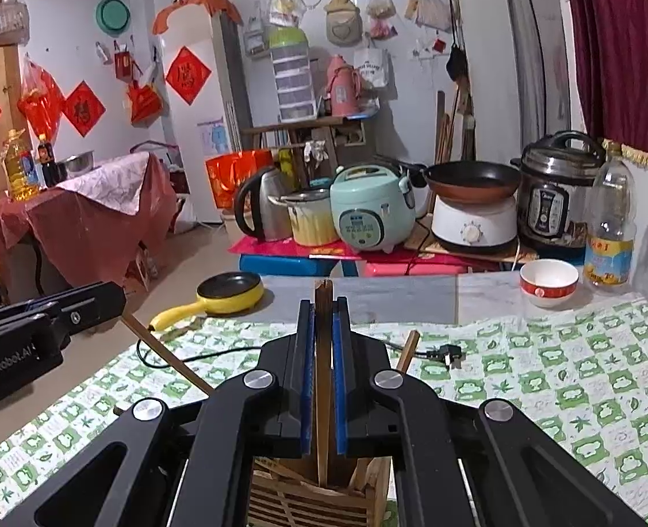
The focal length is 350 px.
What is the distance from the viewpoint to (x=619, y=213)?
1.677 ft

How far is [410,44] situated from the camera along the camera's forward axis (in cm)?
193.4

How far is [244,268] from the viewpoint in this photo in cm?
109.5

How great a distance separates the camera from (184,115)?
2.311 meters

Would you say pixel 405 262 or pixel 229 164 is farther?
pixel 229 164

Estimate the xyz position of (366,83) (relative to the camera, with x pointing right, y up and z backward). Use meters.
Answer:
(0.275, 1.143, -2.039)

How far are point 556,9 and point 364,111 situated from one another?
1.477 m

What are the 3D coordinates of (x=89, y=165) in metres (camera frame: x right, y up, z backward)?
(-1.180, 0.451, -1.440)

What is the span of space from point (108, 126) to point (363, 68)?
80.06 inches

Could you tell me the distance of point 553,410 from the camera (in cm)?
34.8

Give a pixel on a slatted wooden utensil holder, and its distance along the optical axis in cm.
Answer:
(318, 508), 22.6 cm

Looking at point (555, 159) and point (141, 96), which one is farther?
point (141, 96)

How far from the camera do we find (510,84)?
5.620 feet

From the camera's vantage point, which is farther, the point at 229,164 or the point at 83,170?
the point at 229,164

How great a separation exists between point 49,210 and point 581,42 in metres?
1.988

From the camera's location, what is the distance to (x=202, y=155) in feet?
7.997

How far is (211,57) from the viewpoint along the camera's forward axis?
2.019 metres

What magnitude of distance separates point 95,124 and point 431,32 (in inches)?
100.75

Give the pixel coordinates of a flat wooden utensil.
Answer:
(322,405)
